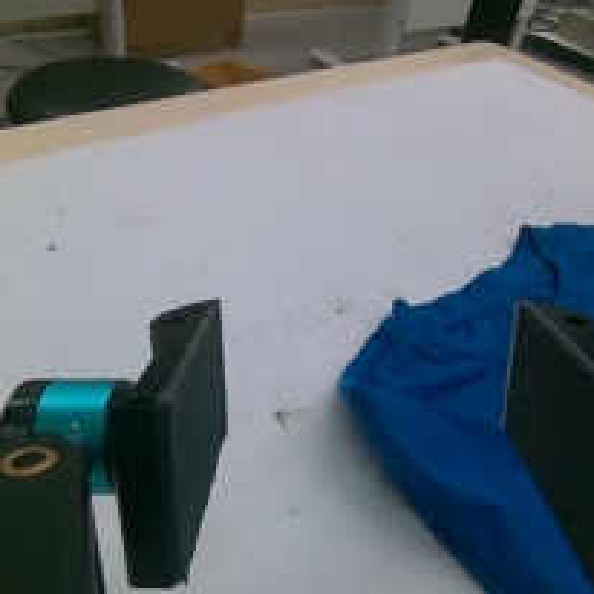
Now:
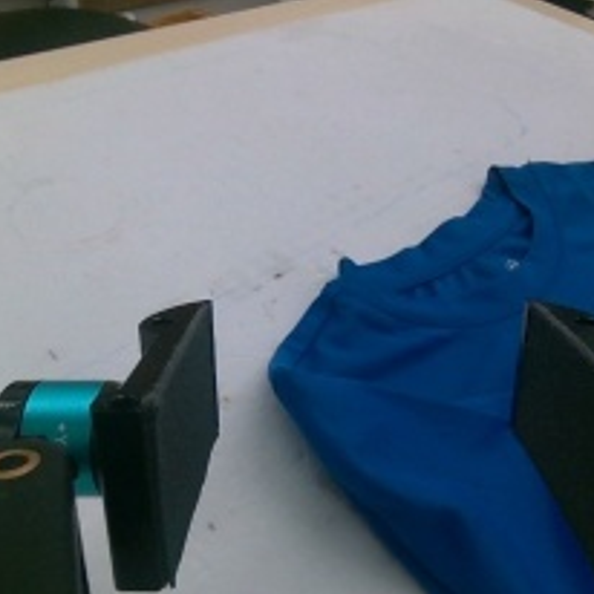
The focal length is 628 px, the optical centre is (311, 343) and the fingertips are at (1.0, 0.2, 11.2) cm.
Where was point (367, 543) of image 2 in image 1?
[421, 531]
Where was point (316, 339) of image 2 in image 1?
[375, 365]
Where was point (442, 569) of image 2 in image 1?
[485, 551]
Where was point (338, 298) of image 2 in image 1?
[393, 332]
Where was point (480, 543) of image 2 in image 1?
[516, 532]
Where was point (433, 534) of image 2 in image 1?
[478, 524]
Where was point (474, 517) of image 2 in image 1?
[511, 510]
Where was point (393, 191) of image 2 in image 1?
[437, 243]
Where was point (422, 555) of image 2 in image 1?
[468, 540]
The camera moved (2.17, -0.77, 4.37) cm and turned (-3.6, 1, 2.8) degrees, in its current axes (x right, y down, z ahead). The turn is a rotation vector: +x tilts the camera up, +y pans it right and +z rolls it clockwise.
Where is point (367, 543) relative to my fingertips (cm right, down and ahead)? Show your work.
Match in image 1: (421, 531)
Lens distortion: small
Corrected for the turn = (421, 531) rotated by (3.6, -1, -2.8) degrees = (416, 483)
Disparity in y = 483 - 543 = -60 px
Pixels from centre = 483 - 343 = 140 px
Depth = (focal length * move down - pixels from centre * move ahead) / disparity = (628 * (-0.77) - 140 * 4.37) / (-60) = (-483.56 - 611.8) / (-60) = -1095.36 / (-60) = 18.3 cm
Right of the camera = (x - centre x) * depth / focal length = (367 - 311) * 18.3 / 628 = 1.6 cm
Down from the camera = (y - centre y) * depth / focal length = (543 - 343) * 18.3 / 628 = 5.8 cm
From the fingertips = (right, down, depth) - fingertips = (1.6, 5.8, 18.3) - (1.0, 0.2, 11.2) = (0.6, 5.6, 7.1) cm
Between the fingers? no
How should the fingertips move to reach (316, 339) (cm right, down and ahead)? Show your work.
Match in image 1: (375, 365)
Lens distortion: small
Corrected for the turn = (375, 365) rotated by (3.6, -1, -2.8) degrees = (364, 323)
Disparity in x = 364 - 316 = 48 px
Pixels from centre = 364 - 311 = 53 px
Depth = (focal length * move right - pixels from centre * move ahead) / disparity = (628 * 2.17 - 53 * 4.37) / 48 = (1362.76 - 231.61) / 48 = 1131.15 / 48 = 23.6 cm
Right of the camera = (x - centre x) * depth / focal length = (316 - 311) * 23.6 / 628 = 0.2 cm
Down from the camera = (y - centre y) * depth / focal length = (339 - 343) * 23.6 / 628 = -0.2 cm
From the fingertips = (right, down, depth) - fingertips = (0.2, -0.2, 23.6) - (1.0, 0.2, 11.2) = (-0.8, -0.4, 12.4) cm
Between the fingers? no
